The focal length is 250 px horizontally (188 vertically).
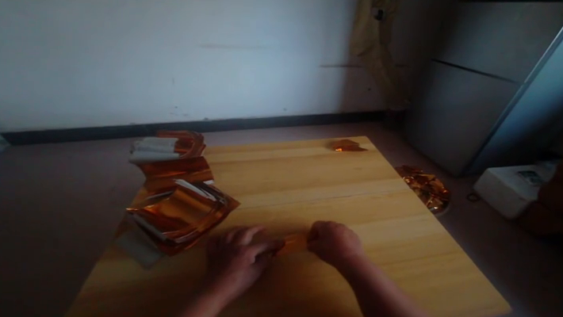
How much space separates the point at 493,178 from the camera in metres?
1.080

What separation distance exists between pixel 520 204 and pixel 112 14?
7.886 ft

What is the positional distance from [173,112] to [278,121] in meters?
0.695

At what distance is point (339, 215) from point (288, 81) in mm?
1384

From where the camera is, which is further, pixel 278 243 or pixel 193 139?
pixel 193 139

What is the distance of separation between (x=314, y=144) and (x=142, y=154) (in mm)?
421

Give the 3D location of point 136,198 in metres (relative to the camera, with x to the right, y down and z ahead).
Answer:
(-0.305, 0.109, 0.620)

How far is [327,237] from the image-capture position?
38.5 centimetres

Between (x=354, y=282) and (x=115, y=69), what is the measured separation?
6.211ft

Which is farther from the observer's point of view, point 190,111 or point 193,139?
point 190,111

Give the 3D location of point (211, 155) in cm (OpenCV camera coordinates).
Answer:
(-18.6, -1.4, 73.6)

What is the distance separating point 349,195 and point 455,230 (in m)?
1.042

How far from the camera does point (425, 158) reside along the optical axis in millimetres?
1428

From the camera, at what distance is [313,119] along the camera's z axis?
6.336ft

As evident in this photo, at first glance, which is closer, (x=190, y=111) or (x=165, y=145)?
(x=165, y=145)

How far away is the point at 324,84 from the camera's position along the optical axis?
164.4 centimetres

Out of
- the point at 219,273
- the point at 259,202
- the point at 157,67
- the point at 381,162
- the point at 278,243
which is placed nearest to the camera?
the point at 219,273

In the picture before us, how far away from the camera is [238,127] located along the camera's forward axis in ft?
6.560

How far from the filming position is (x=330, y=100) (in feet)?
5.738

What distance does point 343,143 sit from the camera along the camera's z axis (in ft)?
2.399

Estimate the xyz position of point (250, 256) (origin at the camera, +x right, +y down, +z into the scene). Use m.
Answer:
(-0.043, 0.192, 0.412)

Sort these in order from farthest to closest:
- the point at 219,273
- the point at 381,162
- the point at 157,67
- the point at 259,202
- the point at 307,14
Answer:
the point at 157,67
the point at 307,14
the point at 381,162
the point at 259,202
the point at 219,273

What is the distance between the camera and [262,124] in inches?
77.21
